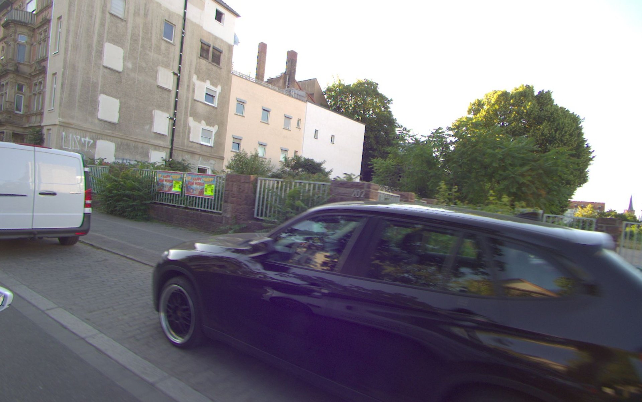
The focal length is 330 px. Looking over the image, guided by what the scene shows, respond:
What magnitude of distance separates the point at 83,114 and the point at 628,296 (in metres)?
28.7

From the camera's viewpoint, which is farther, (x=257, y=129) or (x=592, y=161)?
(x=592, y=161)

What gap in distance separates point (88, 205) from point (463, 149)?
12.9 meters

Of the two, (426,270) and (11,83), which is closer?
(426,270)

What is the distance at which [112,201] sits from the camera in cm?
1164

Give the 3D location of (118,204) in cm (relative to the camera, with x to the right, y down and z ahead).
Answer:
(-713, -20, 1150)

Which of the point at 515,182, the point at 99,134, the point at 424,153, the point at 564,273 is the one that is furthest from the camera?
the point at 99,134

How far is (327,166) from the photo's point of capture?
4296 cm

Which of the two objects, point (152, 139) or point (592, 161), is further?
point (592, 161)

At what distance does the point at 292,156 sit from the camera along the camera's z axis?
127 feet

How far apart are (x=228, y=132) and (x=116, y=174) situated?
73.4 ft

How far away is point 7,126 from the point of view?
24.8m

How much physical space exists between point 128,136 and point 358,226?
92.5 ft

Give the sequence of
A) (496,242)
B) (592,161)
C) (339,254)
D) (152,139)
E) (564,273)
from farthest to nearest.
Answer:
(592,161) → (152,139) → (339,254) → (496,242) → (564,273)

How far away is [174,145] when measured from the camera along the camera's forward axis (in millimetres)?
28591

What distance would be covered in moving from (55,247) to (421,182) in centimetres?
1667

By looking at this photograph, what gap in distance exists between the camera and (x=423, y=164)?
50.5 ft

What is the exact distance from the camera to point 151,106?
1049 inches

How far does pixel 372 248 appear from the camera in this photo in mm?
2209

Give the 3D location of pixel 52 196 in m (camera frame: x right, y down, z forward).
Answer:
(-4.80, -0.23, 5.88)

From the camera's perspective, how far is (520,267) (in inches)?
88.1

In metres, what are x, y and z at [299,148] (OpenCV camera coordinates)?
(-2.77, -7.04, 39.48)

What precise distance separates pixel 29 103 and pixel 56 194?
28.0m
